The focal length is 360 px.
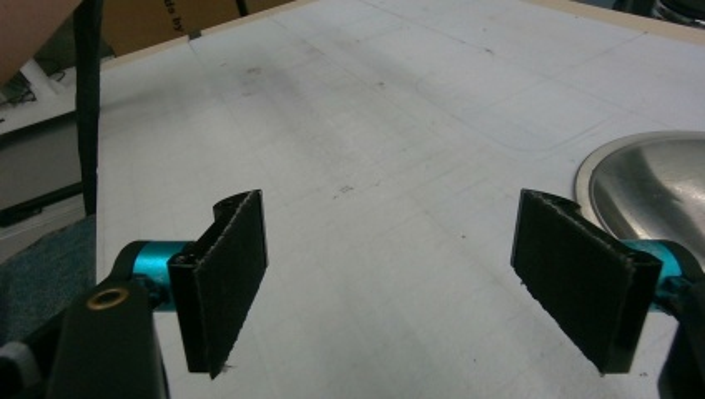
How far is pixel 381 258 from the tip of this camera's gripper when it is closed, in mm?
93

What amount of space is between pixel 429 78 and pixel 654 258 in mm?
304

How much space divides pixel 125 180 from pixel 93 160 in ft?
0.33

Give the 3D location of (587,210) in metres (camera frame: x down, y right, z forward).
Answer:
(0.006, 0.131, 0.201)

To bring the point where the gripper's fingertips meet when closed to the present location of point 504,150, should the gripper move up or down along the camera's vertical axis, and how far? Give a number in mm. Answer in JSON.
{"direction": "up", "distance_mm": 40}

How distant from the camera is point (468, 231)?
0.676ft

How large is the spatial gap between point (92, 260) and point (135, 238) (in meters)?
0.11

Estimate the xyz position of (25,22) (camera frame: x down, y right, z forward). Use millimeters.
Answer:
(-145, -270, 297)

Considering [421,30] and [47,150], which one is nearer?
[421,30]

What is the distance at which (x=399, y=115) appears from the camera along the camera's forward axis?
11.90 inches

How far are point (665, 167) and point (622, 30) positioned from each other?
0.22 meters

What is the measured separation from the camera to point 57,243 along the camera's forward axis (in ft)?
1.07

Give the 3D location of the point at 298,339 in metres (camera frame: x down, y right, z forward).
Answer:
(0.068, -0.026, 0.174)

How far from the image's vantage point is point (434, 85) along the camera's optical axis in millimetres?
330

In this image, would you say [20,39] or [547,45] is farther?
[547,45]

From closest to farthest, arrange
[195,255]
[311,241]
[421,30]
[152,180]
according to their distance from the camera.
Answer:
[195,255] < [311,241] < [152,180] < [421,30]

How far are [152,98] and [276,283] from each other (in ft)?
1.01

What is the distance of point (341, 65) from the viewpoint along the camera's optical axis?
0.39 metres

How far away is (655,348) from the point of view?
0.15 meters

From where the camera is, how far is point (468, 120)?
28.3cm

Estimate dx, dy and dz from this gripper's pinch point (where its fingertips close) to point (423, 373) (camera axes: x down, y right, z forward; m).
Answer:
(0.069, 0.021, 0.043)

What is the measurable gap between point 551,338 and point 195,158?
0.905ft

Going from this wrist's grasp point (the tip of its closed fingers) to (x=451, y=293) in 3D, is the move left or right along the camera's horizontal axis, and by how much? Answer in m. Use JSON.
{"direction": "right", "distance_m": 0.040}

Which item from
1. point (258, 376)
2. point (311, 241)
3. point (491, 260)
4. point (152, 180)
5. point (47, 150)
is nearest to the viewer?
point (258, 376)

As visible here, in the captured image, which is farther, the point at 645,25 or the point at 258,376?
the point at 645,25

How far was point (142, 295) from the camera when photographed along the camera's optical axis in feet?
0.21

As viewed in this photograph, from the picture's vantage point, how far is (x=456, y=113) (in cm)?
29.3
